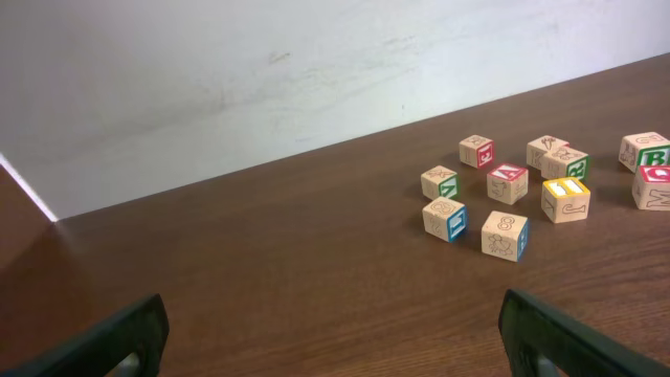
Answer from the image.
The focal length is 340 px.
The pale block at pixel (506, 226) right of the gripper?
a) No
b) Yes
b)
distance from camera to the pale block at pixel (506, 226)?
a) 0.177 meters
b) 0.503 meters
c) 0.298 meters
c)
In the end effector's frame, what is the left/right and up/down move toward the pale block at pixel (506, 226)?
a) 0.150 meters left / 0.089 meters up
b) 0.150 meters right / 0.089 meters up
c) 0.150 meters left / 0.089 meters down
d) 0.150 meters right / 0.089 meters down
d)
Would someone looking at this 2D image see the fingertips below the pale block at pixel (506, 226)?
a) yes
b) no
a)
